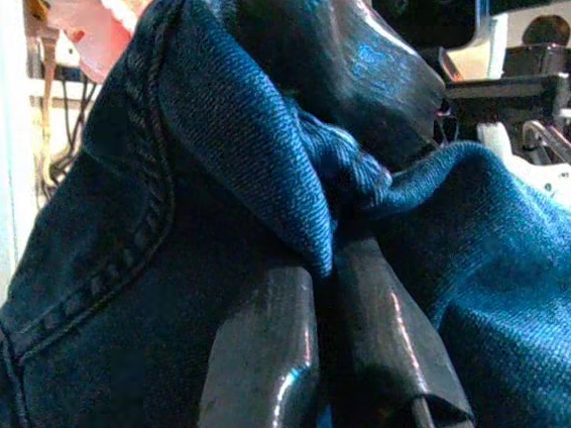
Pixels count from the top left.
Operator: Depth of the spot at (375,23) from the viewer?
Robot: 8.9 centimeters
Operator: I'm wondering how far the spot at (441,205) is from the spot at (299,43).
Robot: 4.4 centimeters
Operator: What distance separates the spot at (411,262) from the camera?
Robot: 8.4 centimeters
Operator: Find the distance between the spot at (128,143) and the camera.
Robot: 9.4 centimeters
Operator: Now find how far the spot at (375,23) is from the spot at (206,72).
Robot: 4.1 centimeters
